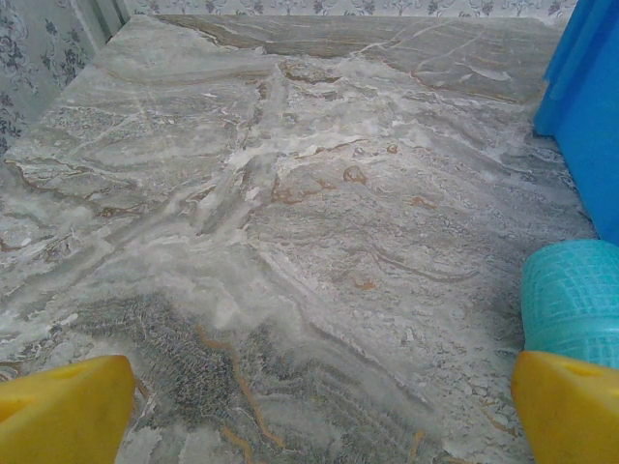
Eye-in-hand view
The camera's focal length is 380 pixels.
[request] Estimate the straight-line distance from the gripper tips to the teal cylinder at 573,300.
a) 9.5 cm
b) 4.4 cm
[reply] a
